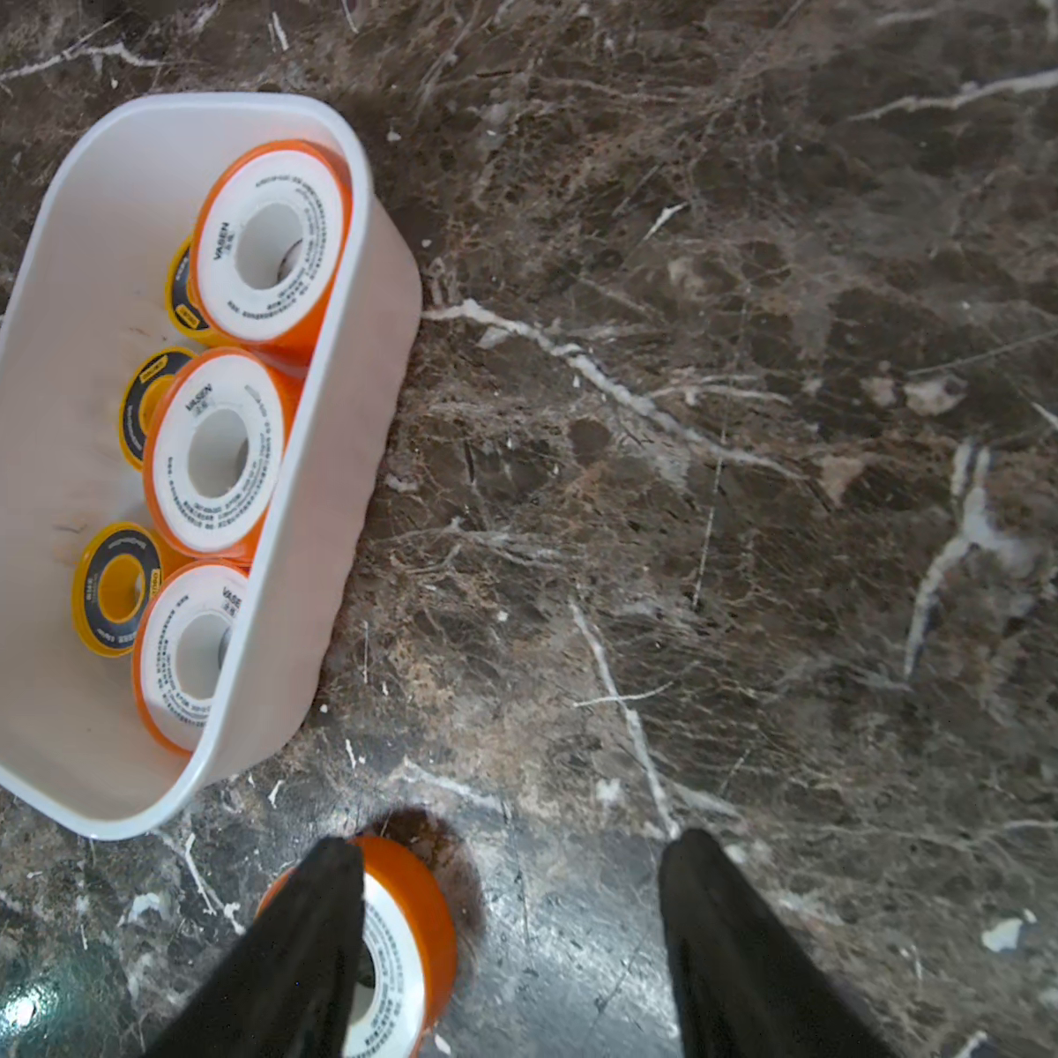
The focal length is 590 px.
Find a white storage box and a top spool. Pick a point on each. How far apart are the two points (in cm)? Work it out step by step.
White storage box: pixel (29, 703), depth ~ 24.5 cm
Top spool: pixel (276, 211), depth ~ 22.2 cm
Gap in the image plane ~ 21.0 cm
Depth gap = 24.5 - 22.2 = 2.3 cm
Total distance = sqrt(gap in the image plane**2 + depth gap**2) = sqrt(21.0**2 + 2.3**2) = 21.1 cm
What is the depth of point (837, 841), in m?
0.18
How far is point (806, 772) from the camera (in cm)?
18.7
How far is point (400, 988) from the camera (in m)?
0.20
